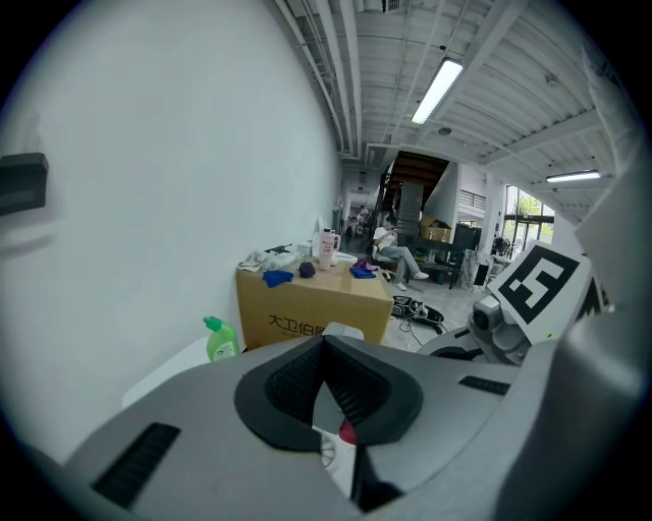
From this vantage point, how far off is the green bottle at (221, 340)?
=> 30.7 centimeters or so.
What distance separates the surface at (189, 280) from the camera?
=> The camera is 48.8 centimeters from the surface at (189, 280).
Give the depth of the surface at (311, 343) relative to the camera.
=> It's about 7.9 centimeters away.
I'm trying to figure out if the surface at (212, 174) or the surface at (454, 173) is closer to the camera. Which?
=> The surface at (212, 174), I think.
